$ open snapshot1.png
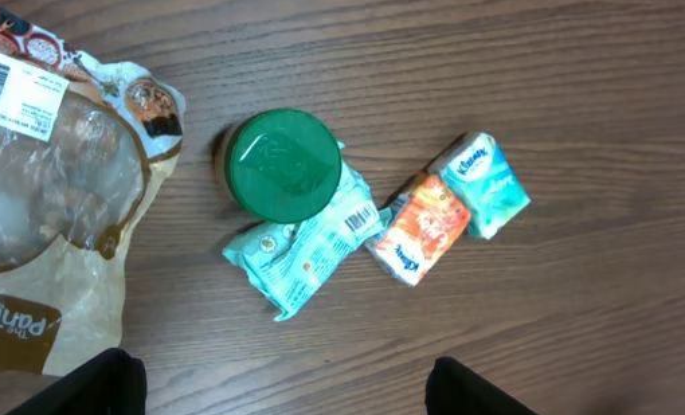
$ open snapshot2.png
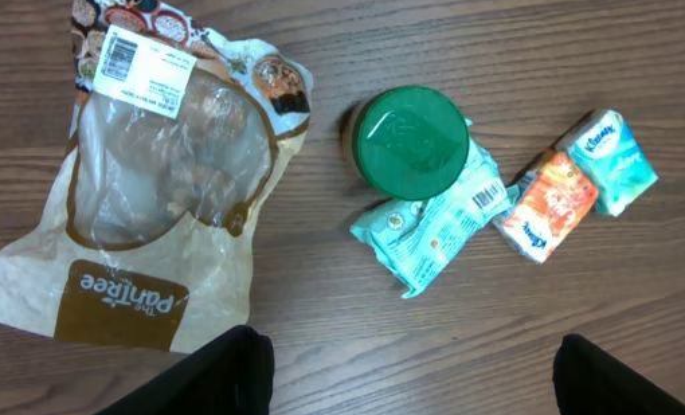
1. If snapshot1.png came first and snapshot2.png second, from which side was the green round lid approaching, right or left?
left
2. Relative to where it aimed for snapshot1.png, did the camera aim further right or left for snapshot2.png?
left
